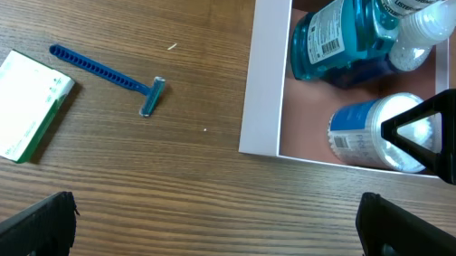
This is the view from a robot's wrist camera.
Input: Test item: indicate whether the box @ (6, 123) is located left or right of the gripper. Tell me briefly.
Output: Left!
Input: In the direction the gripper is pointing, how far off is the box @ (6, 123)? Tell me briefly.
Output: I'd say 14.7 cm.
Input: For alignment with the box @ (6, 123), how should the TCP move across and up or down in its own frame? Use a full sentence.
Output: It's 18.1 cm to the left and 5.5 cm down in the gripper's frame.
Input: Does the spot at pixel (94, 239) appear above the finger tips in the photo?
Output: No.
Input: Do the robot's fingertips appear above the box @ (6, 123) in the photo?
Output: No.
